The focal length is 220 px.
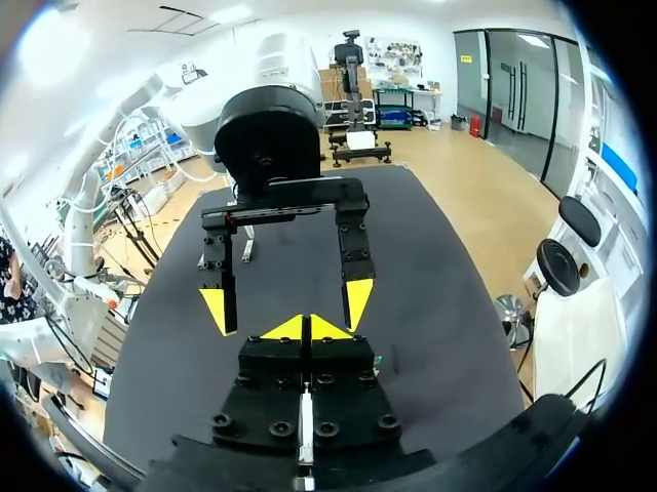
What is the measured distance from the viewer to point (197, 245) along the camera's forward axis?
45.4cm

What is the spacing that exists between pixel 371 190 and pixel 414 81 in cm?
378.6

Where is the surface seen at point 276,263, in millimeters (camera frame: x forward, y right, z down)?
(382, -68, 44)

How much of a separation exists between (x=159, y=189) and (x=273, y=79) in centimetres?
318.1

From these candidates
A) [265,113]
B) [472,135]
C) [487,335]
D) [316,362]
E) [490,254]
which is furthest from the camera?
[472,135]

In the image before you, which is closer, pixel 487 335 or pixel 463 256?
pixel 487 335

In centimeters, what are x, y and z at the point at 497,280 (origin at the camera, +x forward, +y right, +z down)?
(98.1, 114.4, 25.9)

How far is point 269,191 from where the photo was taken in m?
0.162

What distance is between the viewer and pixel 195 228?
1.664ft

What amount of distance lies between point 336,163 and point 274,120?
229.6 cm

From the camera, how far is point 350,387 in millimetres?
62

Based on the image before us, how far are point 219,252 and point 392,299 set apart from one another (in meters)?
0.248

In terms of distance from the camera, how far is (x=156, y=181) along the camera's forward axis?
291.7 centimetres

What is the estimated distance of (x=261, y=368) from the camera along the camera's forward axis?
0.226 feet

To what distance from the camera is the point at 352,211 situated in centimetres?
15.5

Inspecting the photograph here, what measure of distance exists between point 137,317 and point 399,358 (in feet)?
1.597

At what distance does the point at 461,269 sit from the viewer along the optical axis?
1.005 feet

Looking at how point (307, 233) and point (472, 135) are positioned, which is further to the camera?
point (472, 135)

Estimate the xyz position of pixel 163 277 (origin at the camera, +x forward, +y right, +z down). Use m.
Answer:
(0.394, -0.337, 0.085)

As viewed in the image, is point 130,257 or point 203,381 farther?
point 130,257

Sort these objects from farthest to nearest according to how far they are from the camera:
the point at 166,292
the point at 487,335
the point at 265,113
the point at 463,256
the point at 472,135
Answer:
1. the point at 472,135
2. the point at 166,292
3. the point at 463,256
4. the point at 487,335
5. the point at 265,113

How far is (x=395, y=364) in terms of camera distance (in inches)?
8.86

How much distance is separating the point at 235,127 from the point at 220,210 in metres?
0.081
